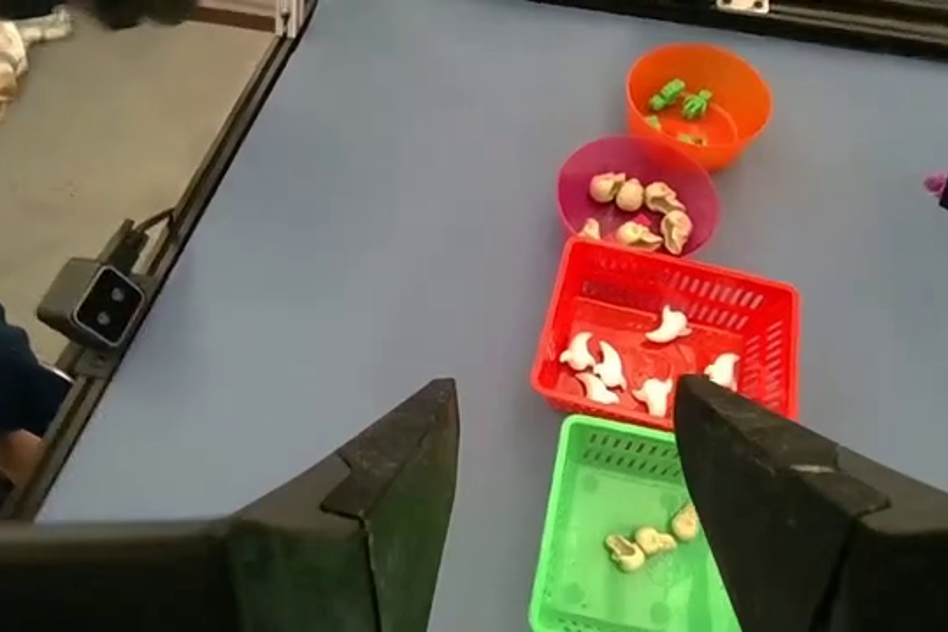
Camera view: the pink bowl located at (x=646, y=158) left or right of the gripper? Reply in plain English. Answer: From what I can see, right.
To aim at the green basket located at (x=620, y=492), must I shift up or down in what my camera sees? Reply in plain English. Answer: Shift down, then it points at the green basket.
how much do we shift the wrist sideways to center the fingers on the green basket
Measure in metres. Reply in plain English. Answer: Roughly 0.056 meters right.
remaining end effector advance to the green basket, in metres? Reply in plain English. Answer: 0.197 meters.
What vertical jog, in the gripper's frame, puts the fingertips in line with the pink bowl, in metres? Reply in plain English. Answer: Move 0.017 meters up.
Distance the end effector must still advance to come level with the pink bowl, in metres? Reply in plain English. Answer: About 0.363 meters, forward only.
